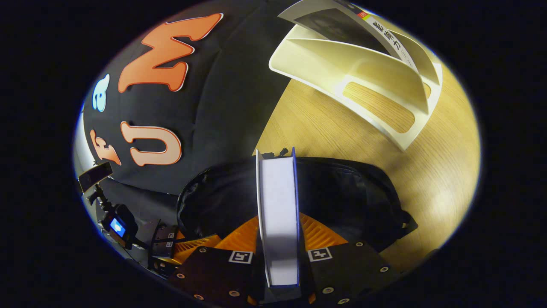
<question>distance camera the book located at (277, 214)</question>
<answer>About 0.112 metres from the camera.</answer>
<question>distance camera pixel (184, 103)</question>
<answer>About 0.350 metres from the camera.</answer>
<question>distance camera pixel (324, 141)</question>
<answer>About 0.325 metres from the camera.</answer>
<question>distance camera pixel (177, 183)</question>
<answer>About 0.635 metres from the camera.</answer>
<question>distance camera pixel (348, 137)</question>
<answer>About 0.264 metres from the camera.</answer>
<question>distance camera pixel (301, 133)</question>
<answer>About 0.401 metres from the camera.</answer>
